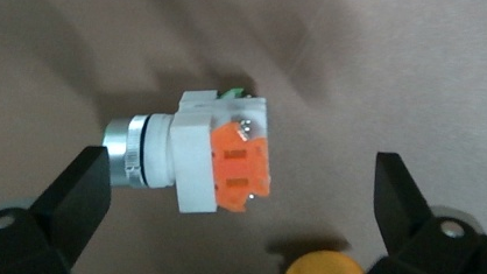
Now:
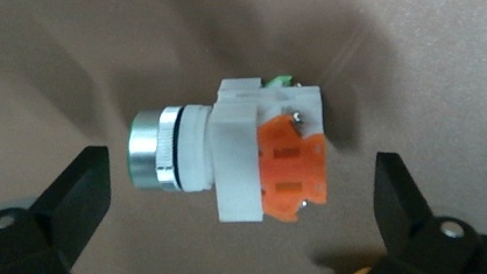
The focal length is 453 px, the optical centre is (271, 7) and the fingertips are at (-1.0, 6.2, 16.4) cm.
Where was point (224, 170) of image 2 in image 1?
[183, 169]
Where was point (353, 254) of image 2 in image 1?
[298, 241]
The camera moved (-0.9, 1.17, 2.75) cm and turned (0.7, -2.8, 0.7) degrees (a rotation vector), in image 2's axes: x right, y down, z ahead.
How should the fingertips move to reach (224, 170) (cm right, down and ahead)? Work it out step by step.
Same point in image 1: (183, 169)
Lens distortion: small
With the camera's turn undone = (183, 169) rotated by (-0.7, 2.8, -0.7) degrees = (207, 175)
Parallax in x = 207 − 224 = -17 px
Pixels from centre = 207 − 271 = -64 px
Depth = (focal length × move right − pixels from centre × move ahead) / parallax = (453 × (-0.9) − (-64) × 2.75) / (-17) = (-407.7 − (-176)) / (-17) = -231.7 / (-17) = 13.6 cm
Right of the camera = (x − centre x) × depth / focal length = (224 − 271) × 13.6 / 453 = -1.4 cm
Down from the camera = (y − centre y) × depth / focal length = (170 − 7) × 13.6 / 453 = 4.9 cm
From the fingertips = (right, down, depth) − fingertips = (-1.4, 4.9, 13.6) − (-1.0, 6.2, 16.4) = (-0.4, -1.3, -2.8) cm
Between the fingers? maybe
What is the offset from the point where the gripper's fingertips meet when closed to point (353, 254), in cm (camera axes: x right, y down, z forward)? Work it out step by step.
Same point in image 1: (298, 241)
Lens distortion: small
With the camera's turn undone = (298, 241) rotated by (-0.7, 2.8, -0.7) degrees = (323, 249)
Parallax in x = 323 − 353 = -30 px
Pixels from centre = 323 − 271 = 52 px
Depth = (focal length × move right − pixels from centre × move ahead) / parallax = (453 × (-0.9) − 52 × 2.75) / (-30) = (-407.7 − 143) / (-30) = -550.7 / (-30) = 18.4 cm
Right of the camera = (x − centre x) × depth / focal length = (353 − 271) × 18.4 / 453 = 3.3 cm
Down from the camera = (y − centre y) × depth / focal length = (254 − 7) × 18.4 / 453 = 10.0 cm
From the fingertips = (right, down, depth) − fingertips = (3.3, 10.0, 18.4) − (-1.0, 6.2, 16.4) = (4.3, 3.8, 2.0) cm
Between the fingers? no
